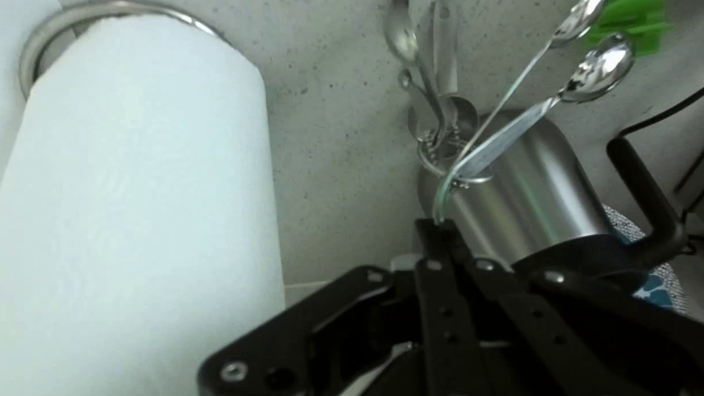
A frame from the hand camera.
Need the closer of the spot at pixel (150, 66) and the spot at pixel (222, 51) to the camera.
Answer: the spot at pixel (150, 66)
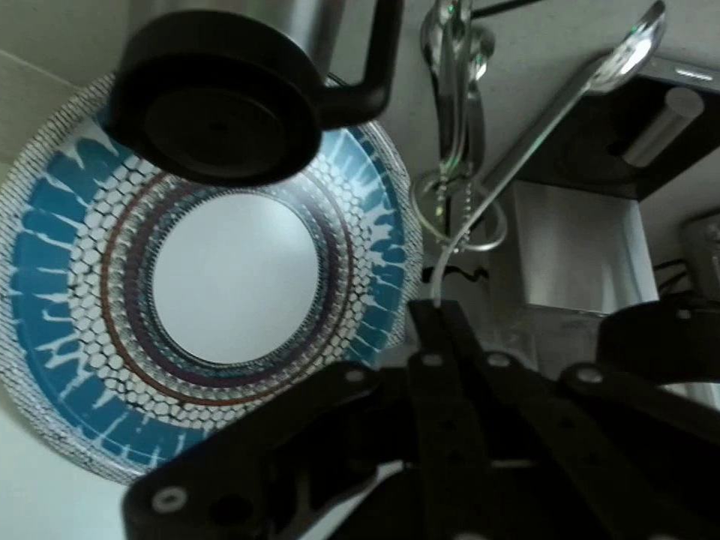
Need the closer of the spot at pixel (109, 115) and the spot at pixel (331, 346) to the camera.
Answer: the spot at pixel (109, 115)
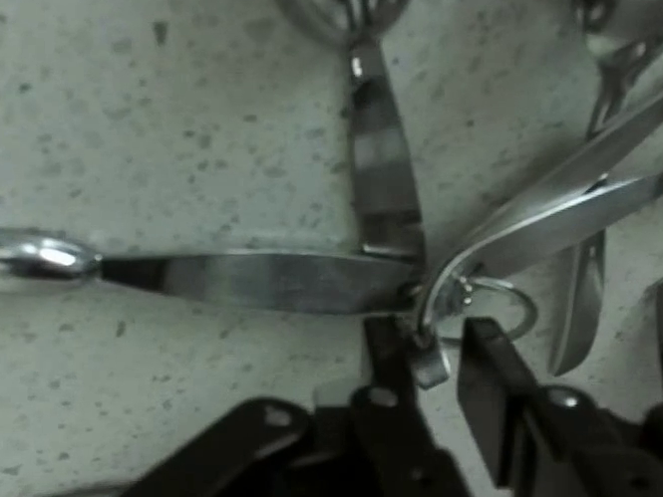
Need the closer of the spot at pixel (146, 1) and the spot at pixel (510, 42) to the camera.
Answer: the spot at pixel (146, 1)
